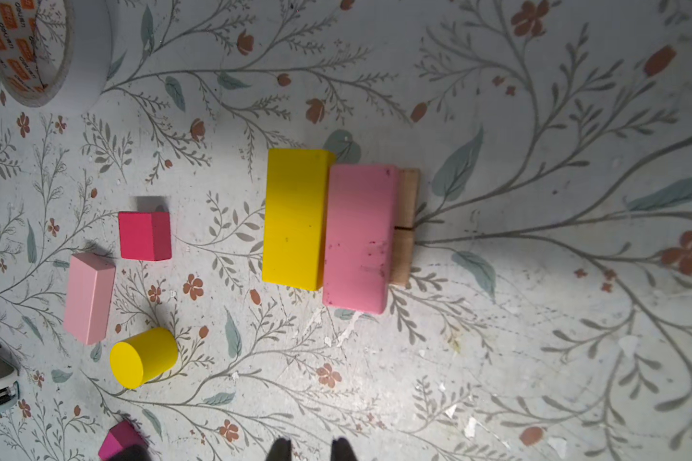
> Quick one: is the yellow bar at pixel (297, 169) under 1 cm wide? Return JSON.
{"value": false}
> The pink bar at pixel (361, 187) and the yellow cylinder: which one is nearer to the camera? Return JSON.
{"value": "pink bar"}
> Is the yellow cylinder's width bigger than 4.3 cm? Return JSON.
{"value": false}
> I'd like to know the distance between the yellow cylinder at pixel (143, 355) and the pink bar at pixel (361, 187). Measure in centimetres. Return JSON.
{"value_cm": 16.8}
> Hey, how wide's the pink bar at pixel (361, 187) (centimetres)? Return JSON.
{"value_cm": 2.9}
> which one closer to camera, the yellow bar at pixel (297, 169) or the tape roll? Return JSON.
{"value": "yellow bar"}
